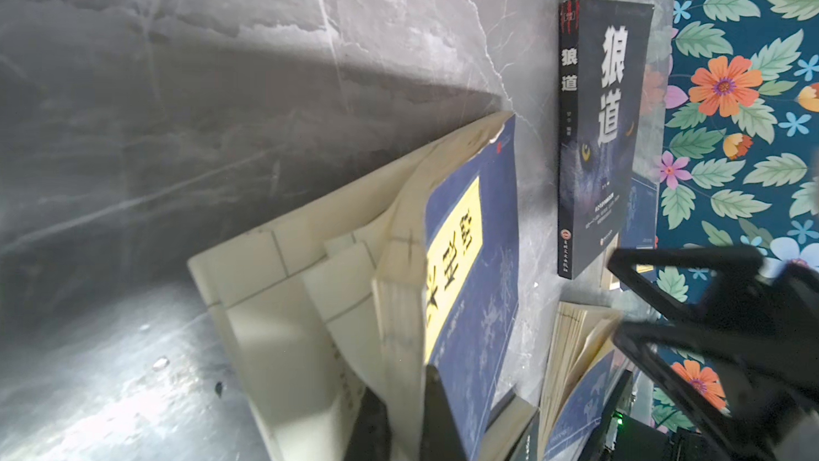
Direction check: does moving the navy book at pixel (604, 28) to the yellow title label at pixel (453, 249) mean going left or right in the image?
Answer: left
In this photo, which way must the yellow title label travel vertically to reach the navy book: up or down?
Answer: up
